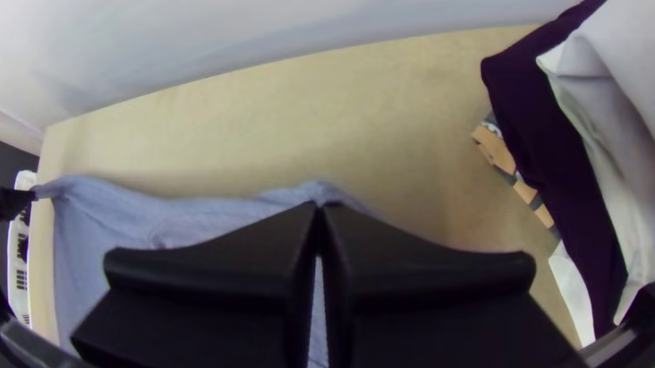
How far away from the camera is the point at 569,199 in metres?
0.118

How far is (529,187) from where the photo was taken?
0.549 feet

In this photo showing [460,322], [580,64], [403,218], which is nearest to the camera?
[460,322]

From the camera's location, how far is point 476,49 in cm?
20.1

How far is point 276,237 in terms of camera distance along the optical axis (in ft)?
0.222

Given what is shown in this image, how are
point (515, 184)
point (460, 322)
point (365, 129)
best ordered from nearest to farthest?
point (460, 322), point (515, 184), point (365, 129)

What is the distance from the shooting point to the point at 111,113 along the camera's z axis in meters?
0.386

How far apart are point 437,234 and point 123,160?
379 millimetres

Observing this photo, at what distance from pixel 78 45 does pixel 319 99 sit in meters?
0.456

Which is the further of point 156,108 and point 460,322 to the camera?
point 156,108

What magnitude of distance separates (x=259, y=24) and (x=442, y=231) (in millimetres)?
312

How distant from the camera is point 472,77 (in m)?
0.200

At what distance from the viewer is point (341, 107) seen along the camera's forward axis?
237 mm

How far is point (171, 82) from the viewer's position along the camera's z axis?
46.8cm

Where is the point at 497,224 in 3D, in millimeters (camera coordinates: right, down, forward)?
(110, 31, 180)

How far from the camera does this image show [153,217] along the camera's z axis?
0.266 m

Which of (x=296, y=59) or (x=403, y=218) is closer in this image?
(x=403, y=218)

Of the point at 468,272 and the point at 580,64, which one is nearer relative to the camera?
the point at 468,272

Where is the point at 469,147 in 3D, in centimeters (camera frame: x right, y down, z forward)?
(9.7, -2.2, 19.5)

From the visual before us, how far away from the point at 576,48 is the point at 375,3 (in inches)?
10.34

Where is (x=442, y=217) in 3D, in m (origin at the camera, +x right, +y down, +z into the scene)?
(0.076, 0.024, 0.195)

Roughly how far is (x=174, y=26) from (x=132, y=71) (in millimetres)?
174

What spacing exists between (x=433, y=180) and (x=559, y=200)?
3.58 inches
